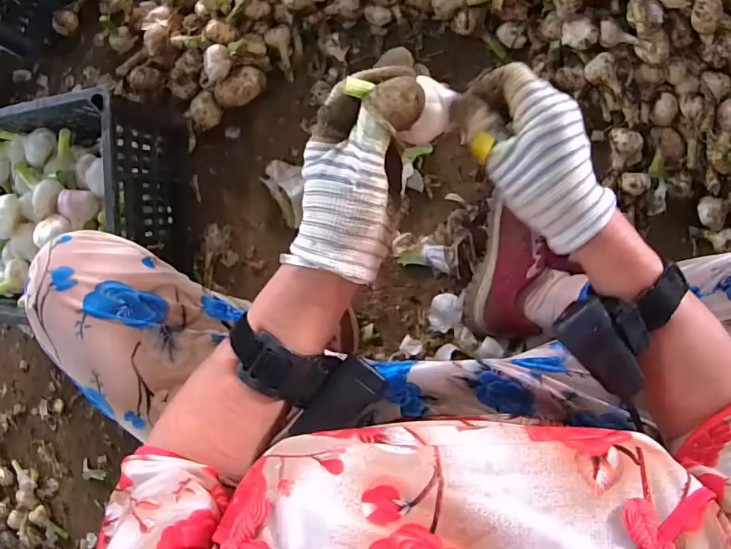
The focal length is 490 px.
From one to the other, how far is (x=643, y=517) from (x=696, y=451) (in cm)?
10.5

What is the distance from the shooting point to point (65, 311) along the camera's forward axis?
32.5 centimetres

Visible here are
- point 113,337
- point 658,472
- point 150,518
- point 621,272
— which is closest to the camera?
point 658,472

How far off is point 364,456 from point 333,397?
0.081 m

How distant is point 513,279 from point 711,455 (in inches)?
14.17

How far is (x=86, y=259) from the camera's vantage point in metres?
0.341

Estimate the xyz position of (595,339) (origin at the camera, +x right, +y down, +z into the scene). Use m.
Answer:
(0.140, 0.043, 0.272)

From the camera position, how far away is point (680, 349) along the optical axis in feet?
0.873

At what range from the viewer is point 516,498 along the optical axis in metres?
0.210

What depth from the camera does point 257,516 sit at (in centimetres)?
21.1

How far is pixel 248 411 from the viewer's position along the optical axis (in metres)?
0.297

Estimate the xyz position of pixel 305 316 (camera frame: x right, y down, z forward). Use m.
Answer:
(-0.037, 0.026, 0.298)

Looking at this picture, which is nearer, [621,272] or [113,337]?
[621,272]

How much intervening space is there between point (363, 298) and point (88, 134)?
496 millimetres

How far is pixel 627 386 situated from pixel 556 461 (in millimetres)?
93

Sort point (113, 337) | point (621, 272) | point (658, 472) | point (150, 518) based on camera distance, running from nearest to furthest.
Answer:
point (658, 472)
point (150, 518)
point (621, 272)
point (113, 337)

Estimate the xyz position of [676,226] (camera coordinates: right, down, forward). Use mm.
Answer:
(460, -58, 607)

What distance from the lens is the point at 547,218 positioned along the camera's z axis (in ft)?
0.933

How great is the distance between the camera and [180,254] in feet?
2.260

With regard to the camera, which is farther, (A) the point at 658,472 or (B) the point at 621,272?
(B) the point at 621,272

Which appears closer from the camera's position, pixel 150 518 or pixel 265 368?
pixel 150 518

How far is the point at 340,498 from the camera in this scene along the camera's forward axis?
21.2cm

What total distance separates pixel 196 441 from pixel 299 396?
76 mm
